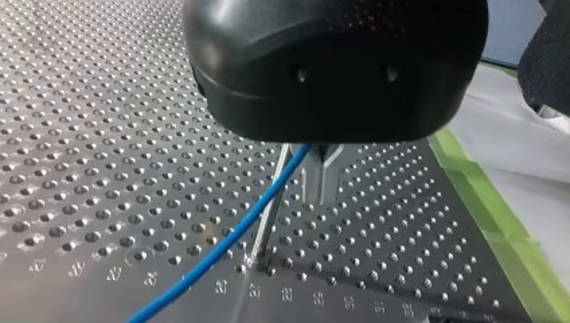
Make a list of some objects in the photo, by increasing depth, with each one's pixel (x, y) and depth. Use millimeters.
- metal rod: [264, 232], 246 mm
- green tape: [535, 283], 315 mm

